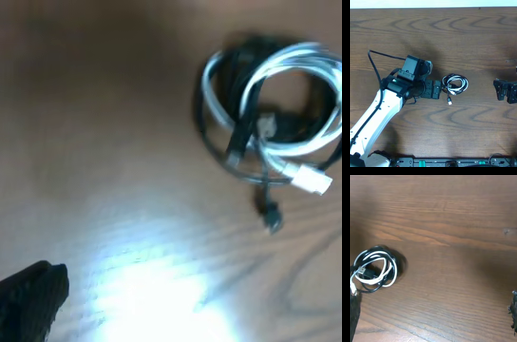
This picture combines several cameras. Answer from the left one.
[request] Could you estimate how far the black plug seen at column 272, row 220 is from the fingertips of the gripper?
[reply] ~13.4cm
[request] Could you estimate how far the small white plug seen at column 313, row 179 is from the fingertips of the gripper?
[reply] ~12.3cm
